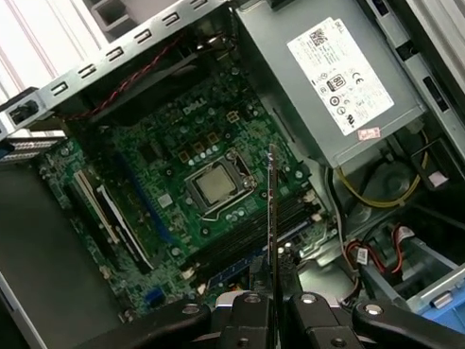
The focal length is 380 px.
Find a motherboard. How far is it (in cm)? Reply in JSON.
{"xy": [161, 193], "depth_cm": 40.4}
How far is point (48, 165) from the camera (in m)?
0.404
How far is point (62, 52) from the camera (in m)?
0.418
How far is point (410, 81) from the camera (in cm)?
26.4
